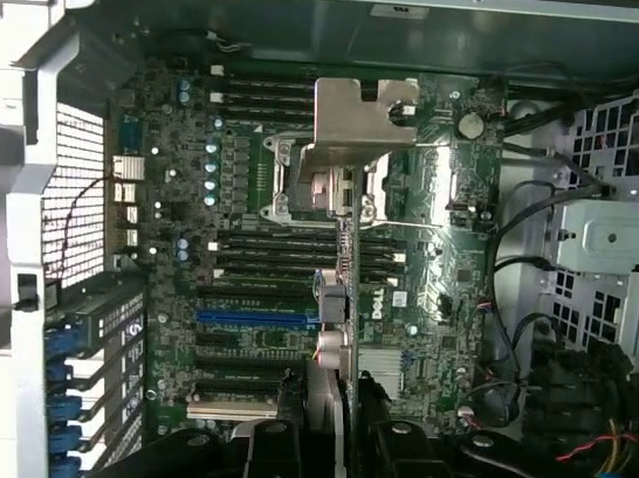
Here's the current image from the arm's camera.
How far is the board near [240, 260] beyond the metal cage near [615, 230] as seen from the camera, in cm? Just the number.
6.8
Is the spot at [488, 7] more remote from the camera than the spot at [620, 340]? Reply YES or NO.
NO
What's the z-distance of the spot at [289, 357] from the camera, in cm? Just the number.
38.8
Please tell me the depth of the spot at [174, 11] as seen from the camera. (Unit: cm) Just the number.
25.7
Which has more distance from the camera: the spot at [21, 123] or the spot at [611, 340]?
spot at [611, 340]
